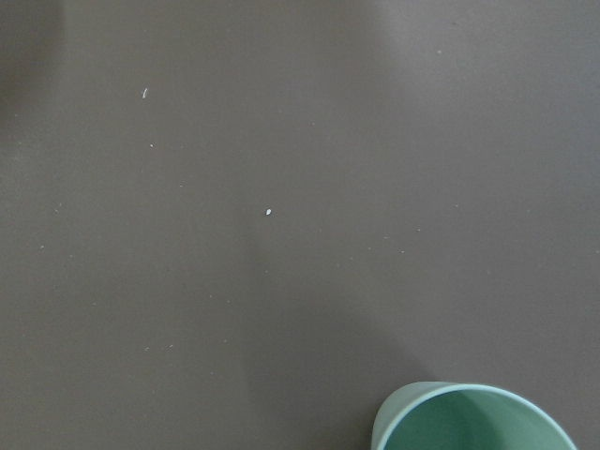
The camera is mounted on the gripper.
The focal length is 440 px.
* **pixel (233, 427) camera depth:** 23 cm
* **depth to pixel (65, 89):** 28 cm
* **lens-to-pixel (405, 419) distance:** 23 cm
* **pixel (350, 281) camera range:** 25 cm
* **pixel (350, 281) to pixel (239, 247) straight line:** 7 cm
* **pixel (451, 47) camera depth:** 27 cm
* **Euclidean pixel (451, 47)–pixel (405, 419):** 22 cm
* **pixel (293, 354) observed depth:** 24 cm
